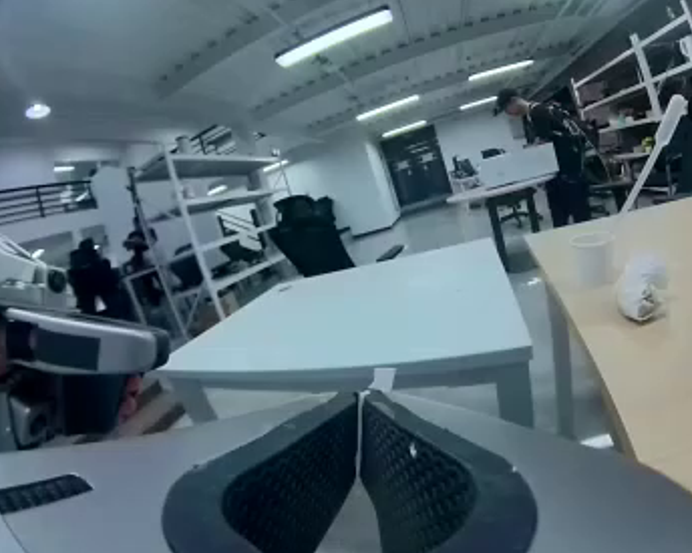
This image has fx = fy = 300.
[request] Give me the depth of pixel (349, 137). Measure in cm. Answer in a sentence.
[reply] Pixel (349, 137) has a depth from the camera of 515.0 centimeters.
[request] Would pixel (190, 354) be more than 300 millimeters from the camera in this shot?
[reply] yes
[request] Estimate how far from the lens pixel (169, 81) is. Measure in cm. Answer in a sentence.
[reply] The range from the camera to pixel (169, 81) is 262.3 centimeters.
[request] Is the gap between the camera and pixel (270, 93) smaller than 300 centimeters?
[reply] no
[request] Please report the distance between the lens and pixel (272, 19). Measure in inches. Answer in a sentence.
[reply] The camera is separated from pixel (272, 19) by 84.4 inches.
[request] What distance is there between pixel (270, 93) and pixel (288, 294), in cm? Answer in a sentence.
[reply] The estimated distance from pixel (288, 294) to pixel (270, 93) is 418.1 centimeters.
